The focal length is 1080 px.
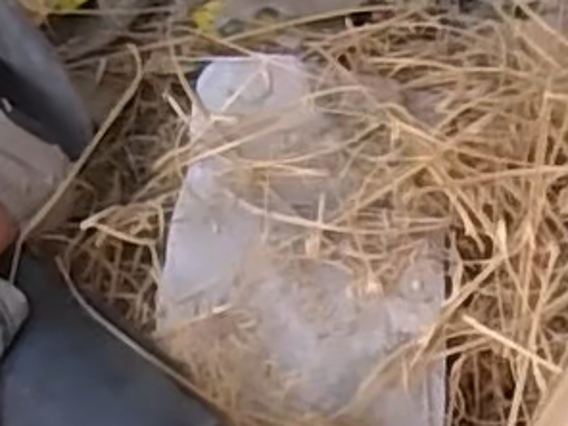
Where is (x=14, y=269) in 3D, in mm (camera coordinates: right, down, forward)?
(-177, 37, 708)

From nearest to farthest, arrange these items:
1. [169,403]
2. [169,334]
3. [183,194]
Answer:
[169,403], [169,334], [183,194]

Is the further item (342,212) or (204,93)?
(204,93)

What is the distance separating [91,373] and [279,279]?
0.163 m

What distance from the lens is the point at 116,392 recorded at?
0.623 meters

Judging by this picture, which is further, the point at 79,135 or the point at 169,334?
the point at 79,135

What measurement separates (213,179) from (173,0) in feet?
1.043

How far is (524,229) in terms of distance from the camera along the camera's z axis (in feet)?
2.378

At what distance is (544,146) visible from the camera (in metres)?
0.793

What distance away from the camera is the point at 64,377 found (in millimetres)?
636

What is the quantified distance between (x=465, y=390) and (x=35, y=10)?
20.96 inches

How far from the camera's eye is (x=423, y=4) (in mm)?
996

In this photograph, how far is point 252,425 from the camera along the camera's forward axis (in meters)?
0.658

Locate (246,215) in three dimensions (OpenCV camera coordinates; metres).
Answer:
(-0.027, 0.002, 0.777)

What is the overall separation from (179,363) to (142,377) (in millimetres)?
58

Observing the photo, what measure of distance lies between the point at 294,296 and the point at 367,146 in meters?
0.123

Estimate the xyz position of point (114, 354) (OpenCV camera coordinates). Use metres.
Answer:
(-0.101, 0.084, 0.646)

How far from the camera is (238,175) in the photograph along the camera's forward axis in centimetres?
78.9

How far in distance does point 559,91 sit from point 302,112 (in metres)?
0.191

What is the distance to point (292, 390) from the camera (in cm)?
69.8

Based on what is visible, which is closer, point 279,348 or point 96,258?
point 279,348

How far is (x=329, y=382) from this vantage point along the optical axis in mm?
703

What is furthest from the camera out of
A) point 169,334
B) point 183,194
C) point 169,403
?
point 183,194
